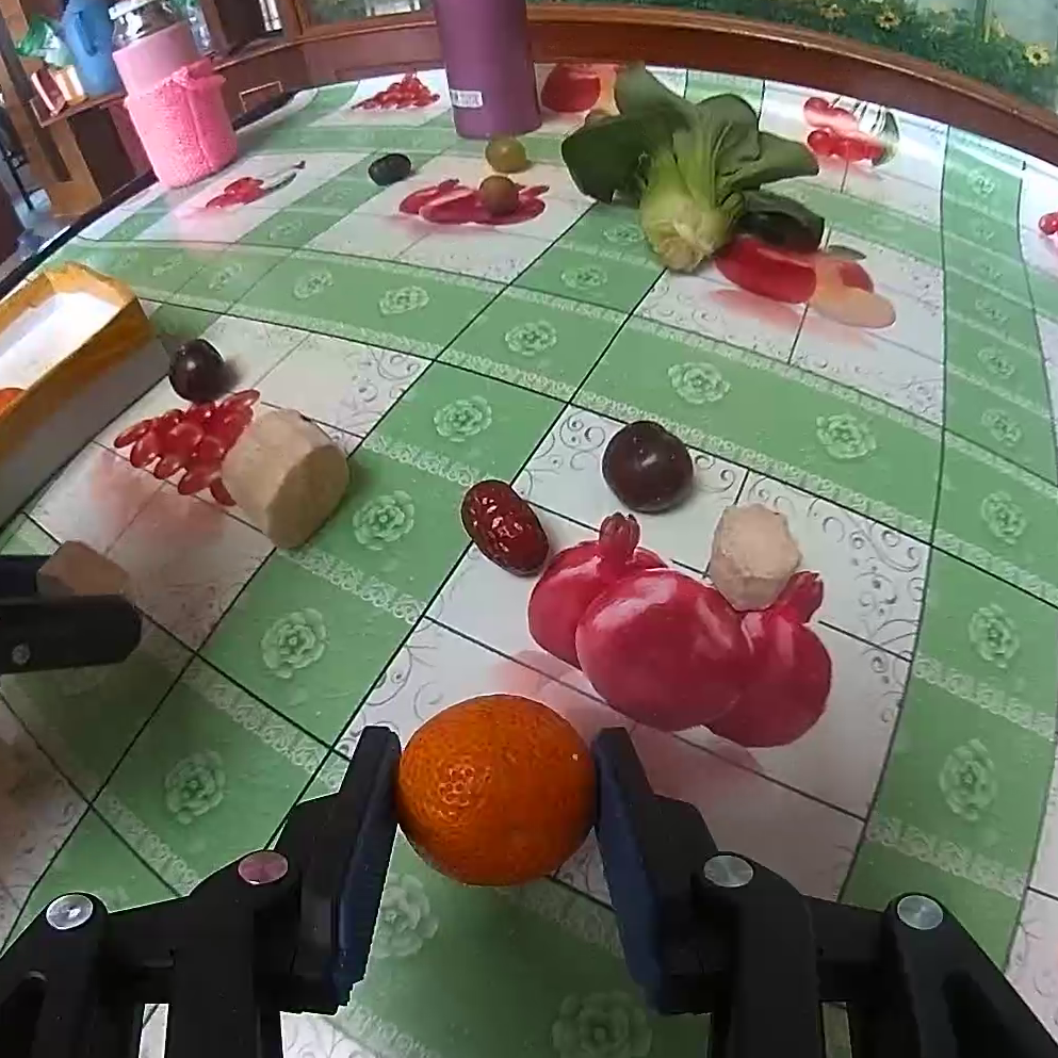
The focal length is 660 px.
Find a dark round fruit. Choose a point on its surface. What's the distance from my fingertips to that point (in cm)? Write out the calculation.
Where the fingertips would meet: pixel (491, 756), depth ≈ 12.9 cm
Dark round fruit: pixel (649, 468), depth ≈ 18.5 cm
Forward = object depth - fingertip depth = 18.5 - 12.9 = 5.6 cm
Right of the fingertips ≈ 4.6 cm
Down from the fingertips ≈ -6.8 cm
Straight-line distance = √(forward² + right² + down²) = √(5.6² + 4.6² + (-6.8)²) = 9.9 cm
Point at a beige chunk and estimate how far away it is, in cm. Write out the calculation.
Position in the image: (288, 473)
Edge pixels: (246, 513), (326, 433)
Span in the image = √((326 - 246)² + (513 - 433)²) = 113 px
Real span ≈ 3.4 cm
Depth = focal length · real span / span in the image = 660 · 3.4 / 113 = 19.9 cm
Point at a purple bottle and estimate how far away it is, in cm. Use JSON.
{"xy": [471, 39], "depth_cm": 33.0}
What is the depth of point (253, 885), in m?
0.072
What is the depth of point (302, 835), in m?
0.085
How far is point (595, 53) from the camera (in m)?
0.871
